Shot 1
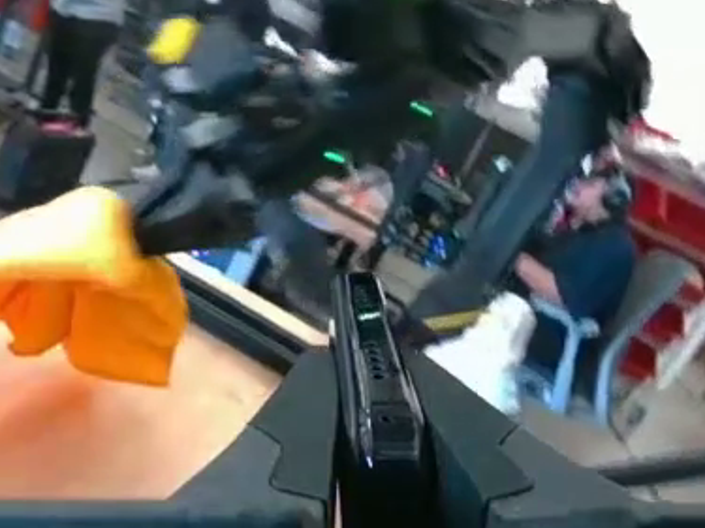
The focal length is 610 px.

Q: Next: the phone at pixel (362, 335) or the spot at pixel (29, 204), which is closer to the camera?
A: The phone at pixel (362, 335).
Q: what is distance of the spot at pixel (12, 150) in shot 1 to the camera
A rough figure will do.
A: Roughly 2.5 m.
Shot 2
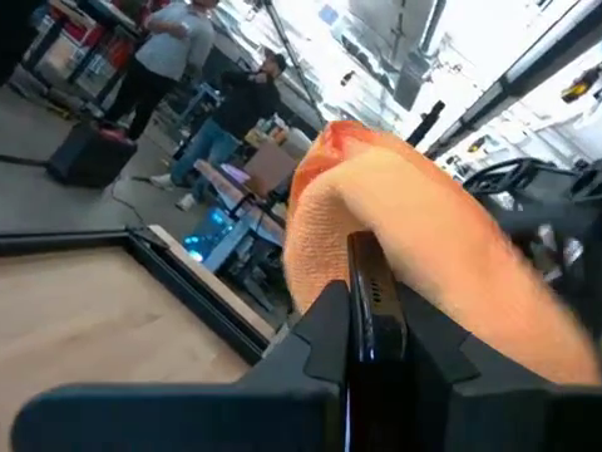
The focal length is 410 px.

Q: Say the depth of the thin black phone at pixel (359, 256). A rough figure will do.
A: Roughly 0.1 m.
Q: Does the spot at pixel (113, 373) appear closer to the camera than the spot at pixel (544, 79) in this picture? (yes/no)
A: Yes.
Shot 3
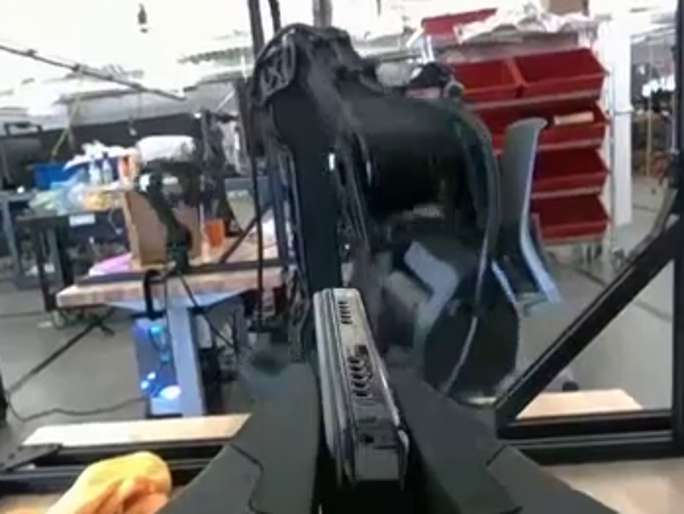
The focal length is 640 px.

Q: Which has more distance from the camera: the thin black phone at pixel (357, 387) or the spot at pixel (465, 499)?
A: The thin black phone at pixel (357, 387).
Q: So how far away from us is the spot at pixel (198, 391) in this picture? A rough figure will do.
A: Roughly 2.3 m.
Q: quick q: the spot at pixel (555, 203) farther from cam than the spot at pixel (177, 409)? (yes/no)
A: Yes.
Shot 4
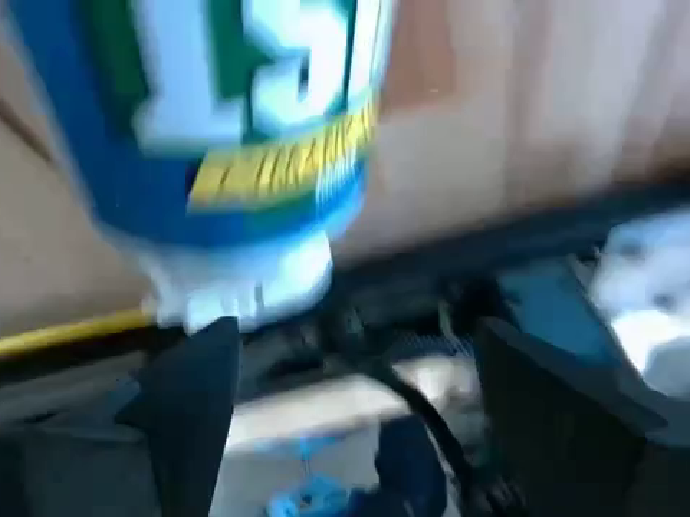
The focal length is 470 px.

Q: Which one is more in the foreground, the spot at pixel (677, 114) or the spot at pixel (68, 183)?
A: The spot at pixel (68, 183).
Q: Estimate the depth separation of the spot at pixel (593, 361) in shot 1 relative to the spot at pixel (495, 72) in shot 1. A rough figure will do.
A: Roughly 1.8 m.
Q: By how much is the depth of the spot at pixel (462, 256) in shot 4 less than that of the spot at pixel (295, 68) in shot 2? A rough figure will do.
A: 4.7 m.
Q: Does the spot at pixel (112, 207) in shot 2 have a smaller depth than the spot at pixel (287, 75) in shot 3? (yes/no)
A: No.
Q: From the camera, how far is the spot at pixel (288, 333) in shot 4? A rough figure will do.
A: Roughly 0.2 m.
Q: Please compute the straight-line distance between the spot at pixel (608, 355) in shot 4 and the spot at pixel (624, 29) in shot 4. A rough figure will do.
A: Roughly 0.1 m.
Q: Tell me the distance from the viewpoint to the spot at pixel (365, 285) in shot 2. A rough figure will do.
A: Roughly 0.1 m.
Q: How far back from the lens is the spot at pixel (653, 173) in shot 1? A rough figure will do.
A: Roughly 3.8 m.
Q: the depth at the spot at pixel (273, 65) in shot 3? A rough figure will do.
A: Roughly 0.6 m.
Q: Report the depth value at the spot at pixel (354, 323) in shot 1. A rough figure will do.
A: Roughly 0.1 m.
